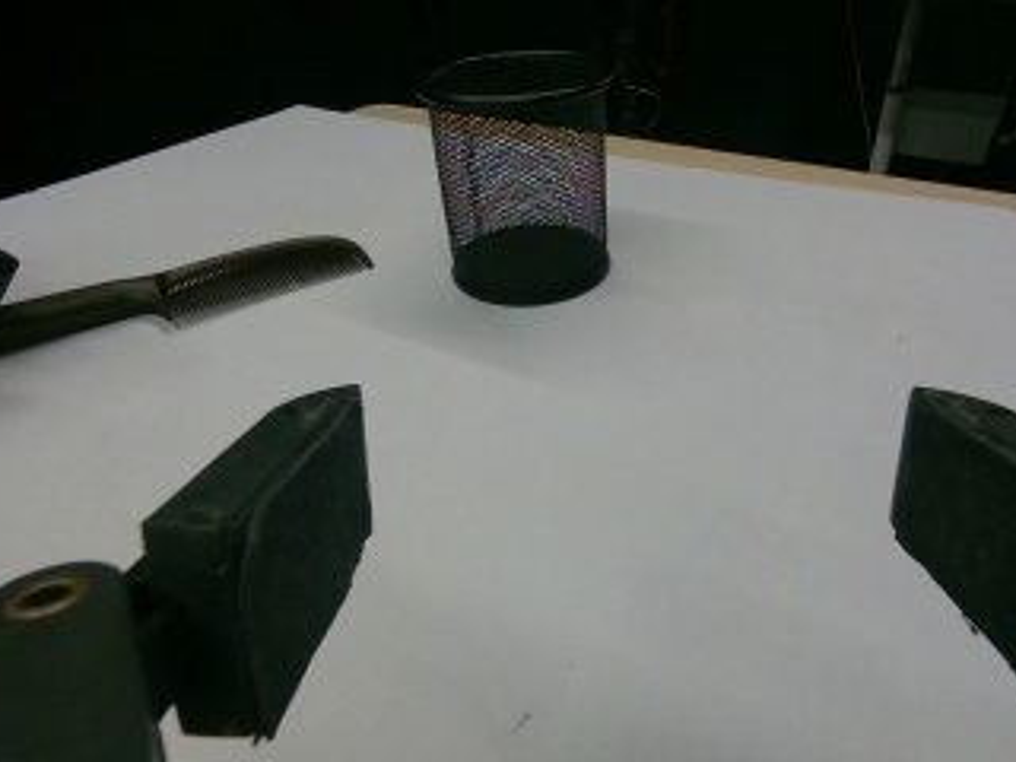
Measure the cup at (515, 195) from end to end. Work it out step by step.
Physical span ~ 12.4 cm
Edge pixels: (515, 52), (515, 303)
Span in the image = 303 - 52 = 251 px
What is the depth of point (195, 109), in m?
1.29
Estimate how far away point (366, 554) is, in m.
0.22
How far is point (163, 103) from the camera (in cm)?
123.8
